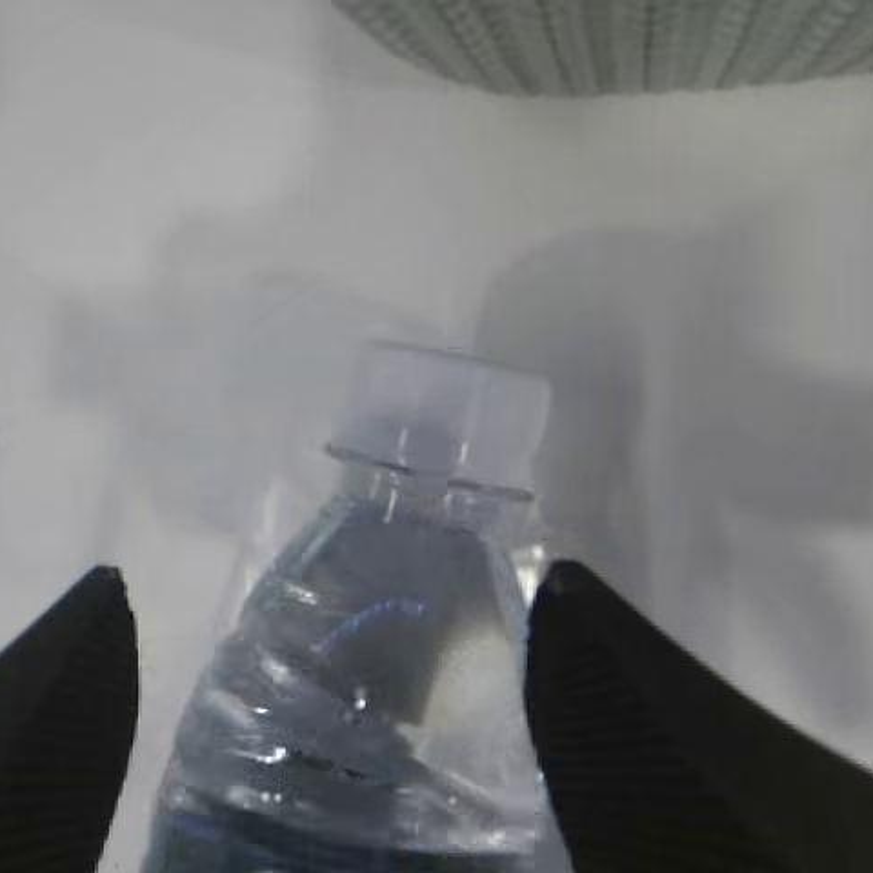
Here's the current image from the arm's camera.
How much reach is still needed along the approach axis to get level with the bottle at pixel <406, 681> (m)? 0.019 m.
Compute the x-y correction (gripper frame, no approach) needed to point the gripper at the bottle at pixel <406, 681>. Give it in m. 0.014 m to the right and 0.033 m down.
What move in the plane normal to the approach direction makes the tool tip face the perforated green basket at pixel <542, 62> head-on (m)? 0.035 m to the right and 0.064 m up.
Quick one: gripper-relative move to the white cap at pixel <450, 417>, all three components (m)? 0.024 m to the right, 0.002 m up and 0.050 m forward.
